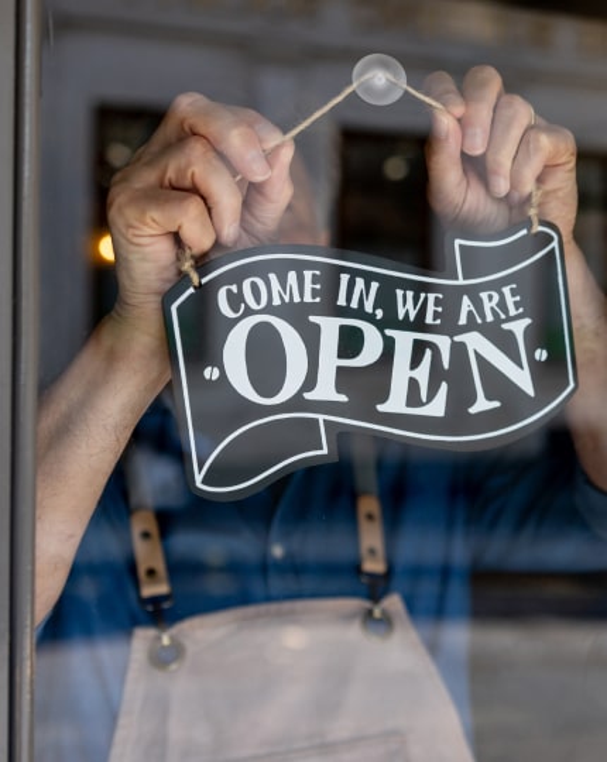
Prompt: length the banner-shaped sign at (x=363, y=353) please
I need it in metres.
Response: 0.29

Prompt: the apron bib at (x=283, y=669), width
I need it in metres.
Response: 0.27

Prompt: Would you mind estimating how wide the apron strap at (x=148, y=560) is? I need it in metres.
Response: 0.02

